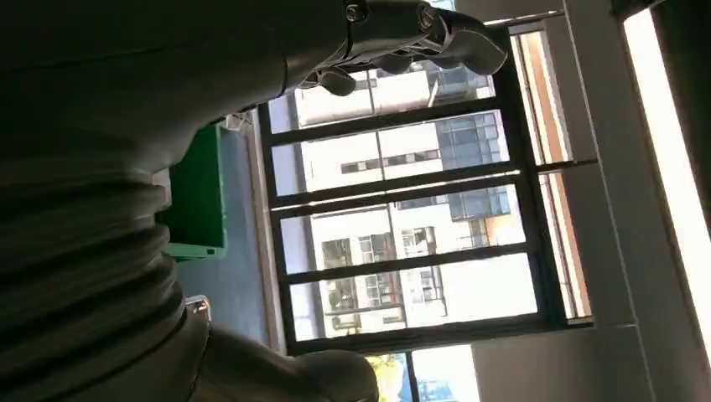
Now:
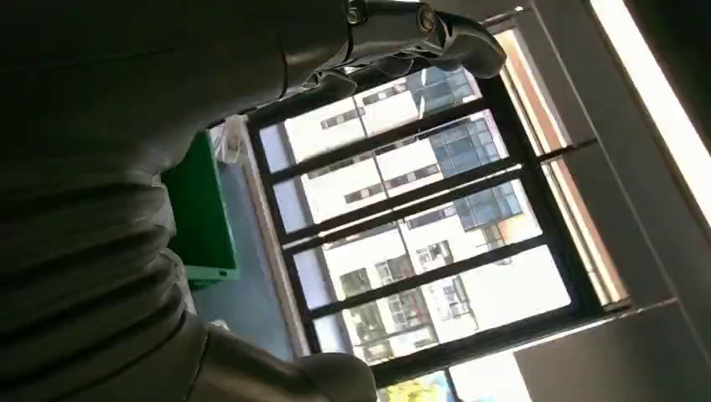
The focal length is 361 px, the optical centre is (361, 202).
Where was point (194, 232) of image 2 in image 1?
[186, 201]
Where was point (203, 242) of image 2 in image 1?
[194, 212]
